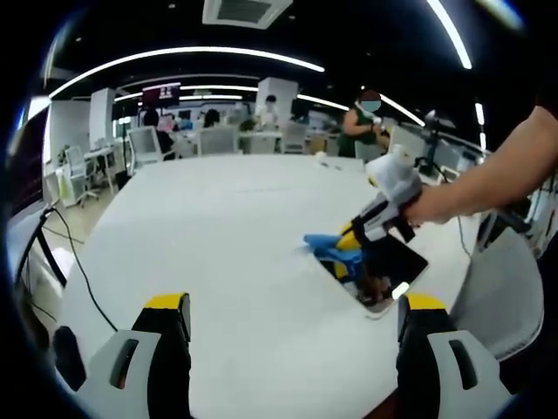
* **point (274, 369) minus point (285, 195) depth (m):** -0.420
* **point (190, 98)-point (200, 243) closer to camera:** point (200, 243)
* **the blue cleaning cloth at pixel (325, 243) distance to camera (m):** 0.320
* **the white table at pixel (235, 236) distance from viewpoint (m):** 0.351
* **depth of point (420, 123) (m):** 4.452
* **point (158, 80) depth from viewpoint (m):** 3.230
